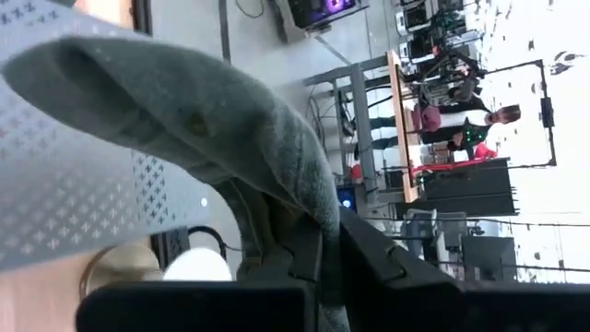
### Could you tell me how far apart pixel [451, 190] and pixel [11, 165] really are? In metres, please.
4.544 m.

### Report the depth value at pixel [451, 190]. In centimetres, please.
409.5 cm.

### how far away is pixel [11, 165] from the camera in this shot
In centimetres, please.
22.0 cm.

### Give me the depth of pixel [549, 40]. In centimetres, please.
409.5 cm.

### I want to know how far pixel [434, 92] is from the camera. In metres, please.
2.630 m.

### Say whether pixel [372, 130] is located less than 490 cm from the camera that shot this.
Yep.

